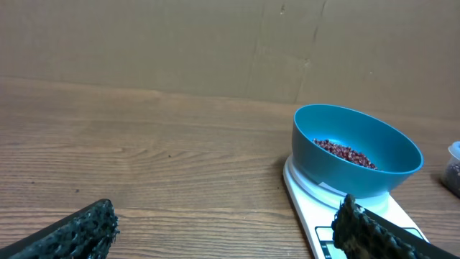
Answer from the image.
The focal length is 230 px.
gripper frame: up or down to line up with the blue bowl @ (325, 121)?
Down
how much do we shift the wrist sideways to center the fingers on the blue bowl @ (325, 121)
15.9 cm right
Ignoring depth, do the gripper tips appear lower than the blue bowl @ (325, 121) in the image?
Yes
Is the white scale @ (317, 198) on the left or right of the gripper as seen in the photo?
Right
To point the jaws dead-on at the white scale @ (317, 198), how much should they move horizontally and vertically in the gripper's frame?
11.3 cm right, 14.2 cm down
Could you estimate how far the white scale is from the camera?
30.4 cm
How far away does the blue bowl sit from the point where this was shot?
39.4 cm
